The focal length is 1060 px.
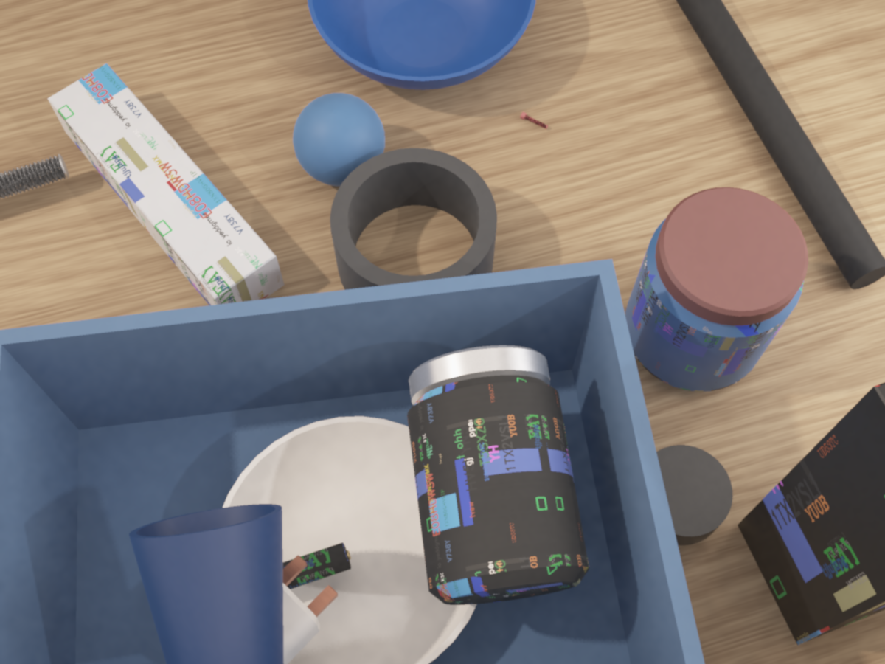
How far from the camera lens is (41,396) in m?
0.543

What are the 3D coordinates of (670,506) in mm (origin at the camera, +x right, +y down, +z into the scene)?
(121, 93, 565)

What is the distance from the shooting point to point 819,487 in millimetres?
469

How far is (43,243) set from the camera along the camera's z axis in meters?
0.655

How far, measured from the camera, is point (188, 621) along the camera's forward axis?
0.441 meters

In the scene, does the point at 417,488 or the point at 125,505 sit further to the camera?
the point at 125,505

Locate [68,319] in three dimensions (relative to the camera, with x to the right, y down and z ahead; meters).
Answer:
(-0.224, -0.008, 0.633)

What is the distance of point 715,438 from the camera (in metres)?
0.602

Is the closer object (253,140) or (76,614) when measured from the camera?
(76,614)

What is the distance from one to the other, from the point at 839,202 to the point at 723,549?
22.4 centimetres

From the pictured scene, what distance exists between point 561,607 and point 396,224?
0.831 feet

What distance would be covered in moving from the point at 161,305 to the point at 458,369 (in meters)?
0.227

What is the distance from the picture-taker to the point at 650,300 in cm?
56.3

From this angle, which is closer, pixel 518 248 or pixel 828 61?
pixel 518 248

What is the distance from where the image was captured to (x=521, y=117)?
0.693m

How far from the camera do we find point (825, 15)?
734 millimetres

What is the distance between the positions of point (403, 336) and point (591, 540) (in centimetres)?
15.2
